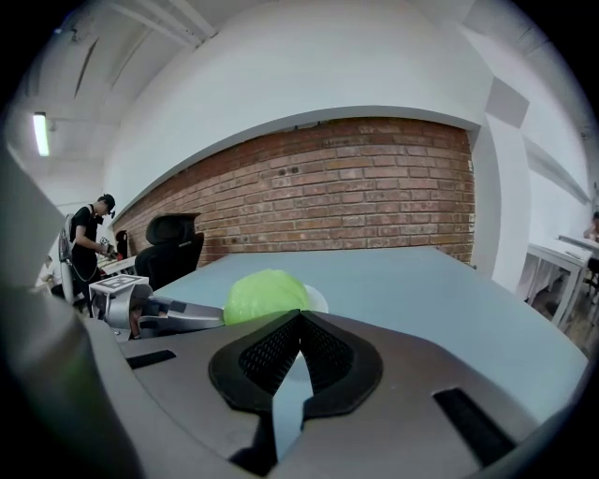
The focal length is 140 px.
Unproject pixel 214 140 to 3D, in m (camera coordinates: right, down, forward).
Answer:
(-0.471, -0.540, 0.604)

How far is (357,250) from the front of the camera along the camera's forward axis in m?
0.674

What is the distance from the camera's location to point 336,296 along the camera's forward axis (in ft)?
1.154

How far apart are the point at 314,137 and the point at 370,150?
0.284 meters

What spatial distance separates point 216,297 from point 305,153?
28.63 inches

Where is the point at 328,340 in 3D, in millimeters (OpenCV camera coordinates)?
(16, 59, 72)

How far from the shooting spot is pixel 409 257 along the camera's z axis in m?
0.503

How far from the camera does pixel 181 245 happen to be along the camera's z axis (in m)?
0.596

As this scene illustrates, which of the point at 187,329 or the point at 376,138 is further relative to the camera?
the point at 376,138

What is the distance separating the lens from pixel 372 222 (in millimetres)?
648

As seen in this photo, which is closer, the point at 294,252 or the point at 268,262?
the point at 268,262

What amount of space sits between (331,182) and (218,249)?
0.843 metres

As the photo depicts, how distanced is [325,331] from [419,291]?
377 millimetres

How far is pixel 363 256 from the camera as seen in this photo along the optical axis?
59.0 centimetres

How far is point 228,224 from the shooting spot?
839 millimetres

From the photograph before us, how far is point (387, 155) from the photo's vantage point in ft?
1.845

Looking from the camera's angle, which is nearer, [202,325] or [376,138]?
[202,325]

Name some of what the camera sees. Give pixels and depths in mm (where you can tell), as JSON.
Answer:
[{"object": "person", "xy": [86, 238]}, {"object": "cabbage", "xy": [266, 296], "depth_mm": 121}]
